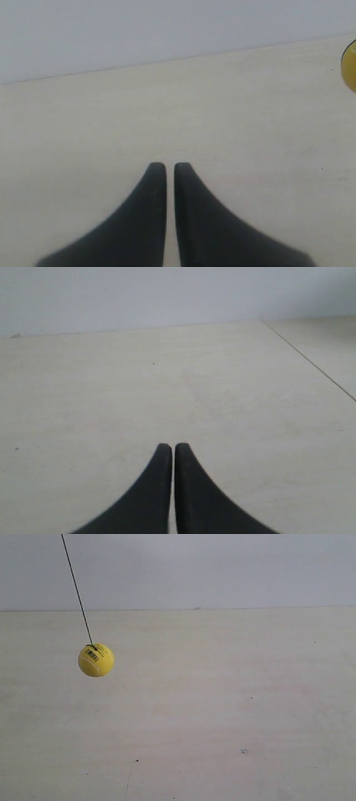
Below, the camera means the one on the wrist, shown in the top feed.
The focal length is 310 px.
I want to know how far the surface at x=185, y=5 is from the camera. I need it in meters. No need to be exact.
Roughly 0.59 meters.
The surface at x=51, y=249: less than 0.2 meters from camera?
No.
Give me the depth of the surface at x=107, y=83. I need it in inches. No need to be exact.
It's roughly 24 inches from the lens.
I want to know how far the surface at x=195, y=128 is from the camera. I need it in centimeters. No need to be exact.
46 centimeters.
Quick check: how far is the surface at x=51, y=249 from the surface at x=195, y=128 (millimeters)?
Roughly 240 millimeters in a straight line.
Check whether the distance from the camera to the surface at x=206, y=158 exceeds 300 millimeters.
Yes.
